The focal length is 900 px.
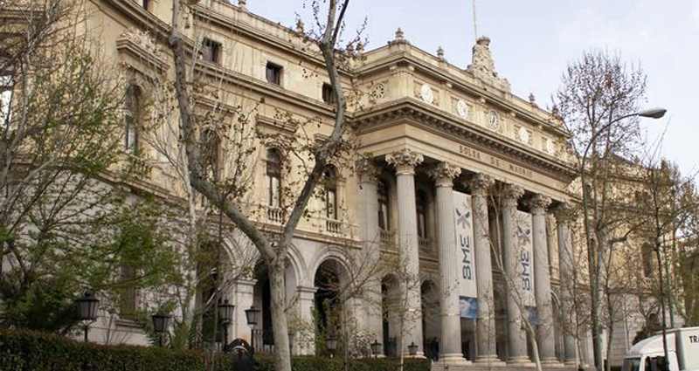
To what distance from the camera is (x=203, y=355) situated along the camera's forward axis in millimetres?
19938

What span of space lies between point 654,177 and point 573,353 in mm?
20075

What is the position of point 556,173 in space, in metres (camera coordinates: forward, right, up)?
(47.19, 10.88, 0.64)

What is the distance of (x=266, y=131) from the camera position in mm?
34531

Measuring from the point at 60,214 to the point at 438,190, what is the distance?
2297 centimetres

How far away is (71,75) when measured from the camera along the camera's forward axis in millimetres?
15867

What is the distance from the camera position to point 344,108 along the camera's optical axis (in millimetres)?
15469

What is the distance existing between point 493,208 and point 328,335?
1870 centimetres

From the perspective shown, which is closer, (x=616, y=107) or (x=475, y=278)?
(x=616, y=107)

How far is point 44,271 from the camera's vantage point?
17.0 meters

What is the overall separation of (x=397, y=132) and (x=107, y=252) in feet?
72.2

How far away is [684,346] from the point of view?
1054 inches

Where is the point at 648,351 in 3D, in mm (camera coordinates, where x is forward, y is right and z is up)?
(27766, 9272, -5143)

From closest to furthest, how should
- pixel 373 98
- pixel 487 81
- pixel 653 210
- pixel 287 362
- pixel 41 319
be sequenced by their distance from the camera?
pixel 287 362 → pixel 41 319 → pixel 653 210 → pixel 373 98 → pixel 487 81

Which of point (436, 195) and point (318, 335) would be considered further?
point (436, 195)

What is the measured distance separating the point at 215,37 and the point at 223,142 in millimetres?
5415

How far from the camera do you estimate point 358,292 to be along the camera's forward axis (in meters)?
28.8

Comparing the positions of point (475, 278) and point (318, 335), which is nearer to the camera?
point (318, 335)

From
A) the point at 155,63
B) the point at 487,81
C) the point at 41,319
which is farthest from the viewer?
the point at 487,81

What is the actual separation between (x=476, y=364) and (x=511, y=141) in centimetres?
1098

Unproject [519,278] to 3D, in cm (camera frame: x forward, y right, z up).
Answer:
(4088, 775, -422)

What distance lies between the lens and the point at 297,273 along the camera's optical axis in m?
34.8

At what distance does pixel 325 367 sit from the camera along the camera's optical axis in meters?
26.3
